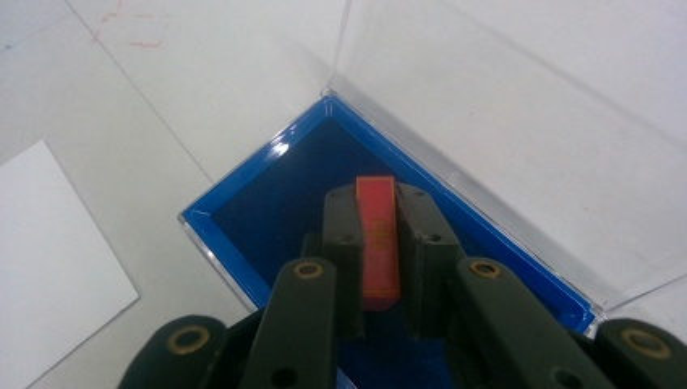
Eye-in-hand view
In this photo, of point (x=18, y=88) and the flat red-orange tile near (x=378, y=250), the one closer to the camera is the flat red-orange tile near (x=378, y=250).
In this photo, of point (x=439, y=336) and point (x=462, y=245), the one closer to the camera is point (x=439, y=336).
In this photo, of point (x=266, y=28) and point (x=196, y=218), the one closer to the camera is point (x=196, y=218).
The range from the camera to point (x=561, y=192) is 15.2 centimetres.
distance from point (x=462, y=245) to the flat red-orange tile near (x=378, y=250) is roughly 5.3 centimetres
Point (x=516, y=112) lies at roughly 16.9 centimetres from the camera.
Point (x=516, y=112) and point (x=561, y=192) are 4.3 centimetres apart.
